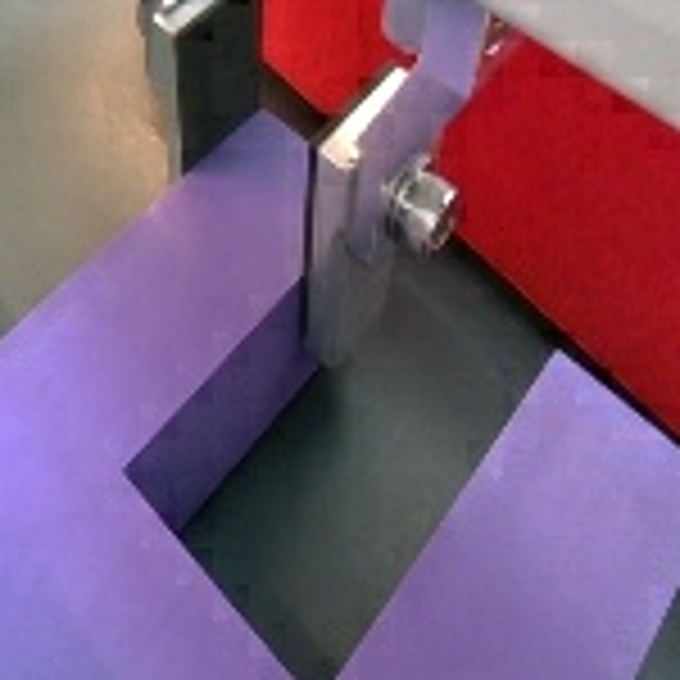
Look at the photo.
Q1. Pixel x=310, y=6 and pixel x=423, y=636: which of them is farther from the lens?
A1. pixel x=310, y=6

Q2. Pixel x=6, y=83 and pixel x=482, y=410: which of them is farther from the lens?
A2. pixel x=6, y=83

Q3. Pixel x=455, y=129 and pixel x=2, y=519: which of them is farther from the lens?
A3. pixel x=455, y=129

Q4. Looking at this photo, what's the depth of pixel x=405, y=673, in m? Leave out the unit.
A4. 0.106

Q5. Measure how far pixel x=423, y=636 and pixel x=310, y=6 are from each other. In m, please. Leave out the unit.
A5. 0.124

